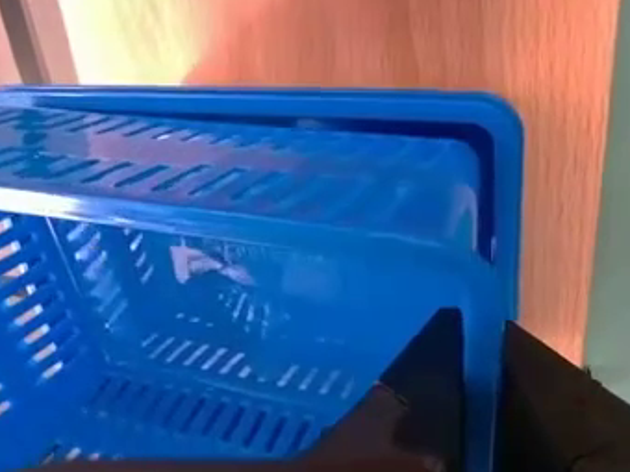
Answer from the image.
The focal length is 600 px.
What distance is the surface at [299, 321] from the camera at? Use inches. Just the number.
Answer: 8.8
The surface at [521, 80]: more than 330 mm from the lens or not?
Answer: No
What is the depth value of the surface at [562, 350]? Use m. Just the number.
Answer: 0.216
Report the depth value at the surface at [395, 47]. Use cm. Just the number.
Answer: 19.5
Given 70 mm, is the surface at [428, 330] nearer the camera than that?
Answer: No
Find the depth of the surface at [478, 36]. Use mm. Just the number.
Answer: 180
